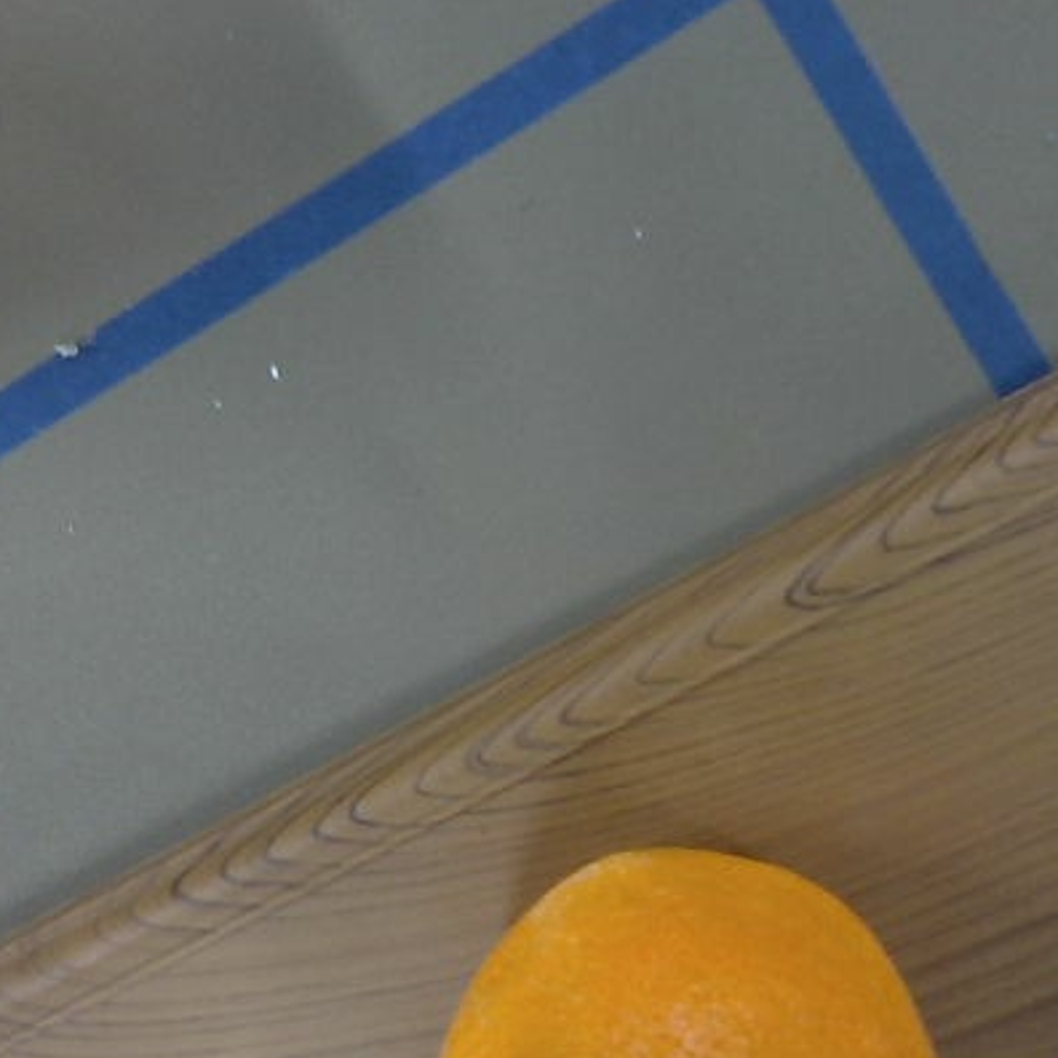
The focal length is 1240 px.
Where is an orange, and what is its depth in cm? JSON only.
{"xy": [671, 965], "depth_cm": 16.3}
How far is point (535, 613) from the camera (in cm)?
21.6
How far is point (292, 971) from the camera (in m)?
0.209
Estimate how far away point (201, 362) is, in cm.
21.5
